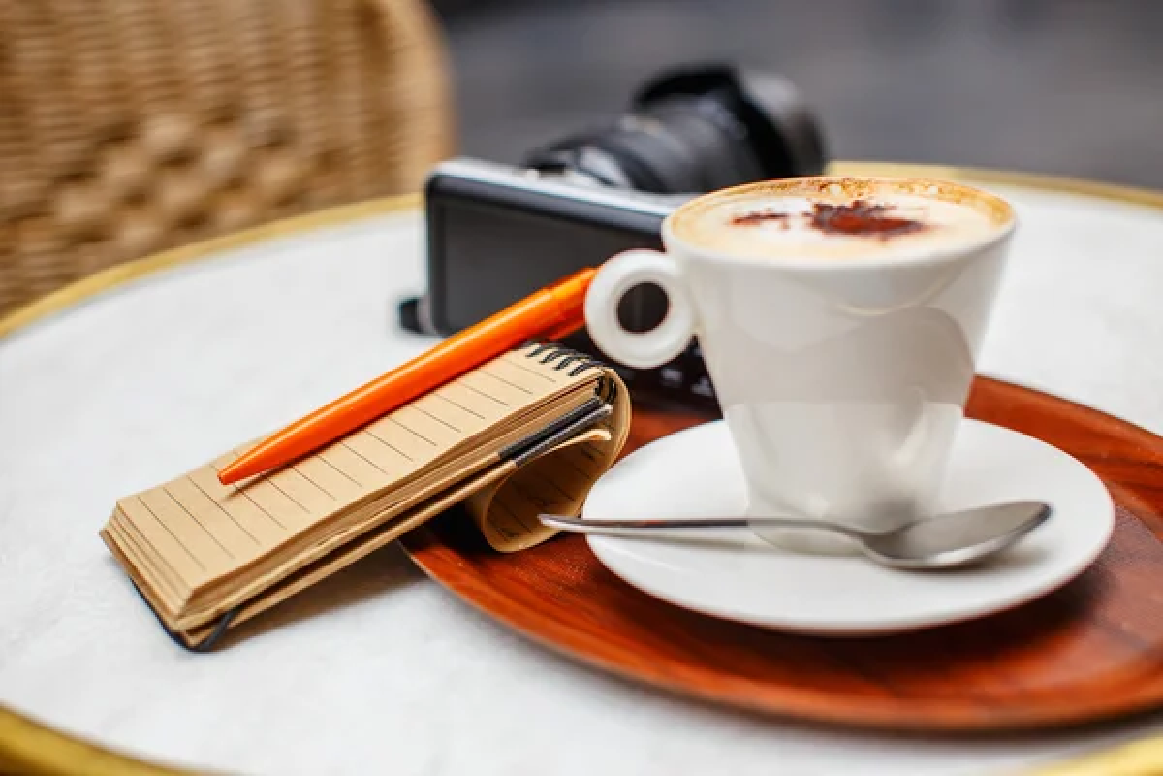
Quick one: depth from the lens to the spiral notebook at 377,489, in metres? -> 0.511 m from the camera.
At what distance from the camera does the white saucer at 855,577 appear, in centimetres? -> It's roughly 47.9 cm from the lens.
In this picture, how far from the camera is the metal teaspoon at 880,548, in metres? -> 0.487 m, roughly.
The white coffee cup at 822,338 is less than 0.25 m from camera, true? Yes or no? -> No
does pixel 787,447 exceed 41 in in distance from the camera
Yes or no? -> No
